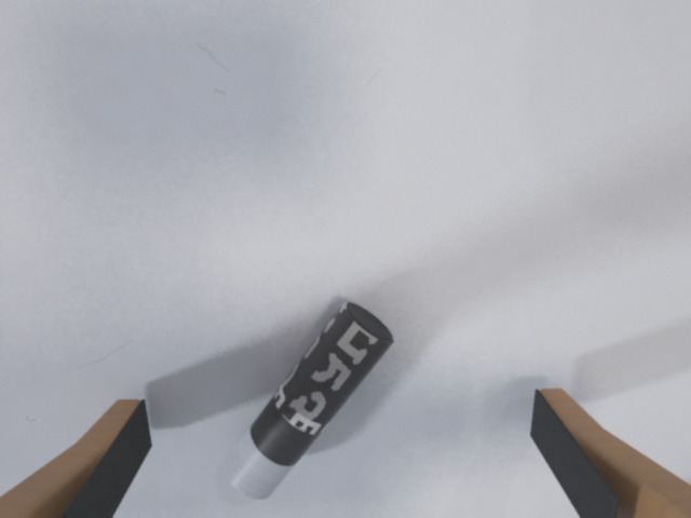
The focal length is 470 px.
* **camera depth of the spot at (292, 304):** 4.5 in
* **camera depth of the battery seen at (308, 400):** 4.1 in
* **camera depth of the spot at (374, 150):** 4.1 in
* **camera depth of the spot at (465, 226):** 4.3 in
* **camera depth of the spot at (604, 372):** 4.8 in
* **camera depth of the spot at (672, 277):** 4.6 in
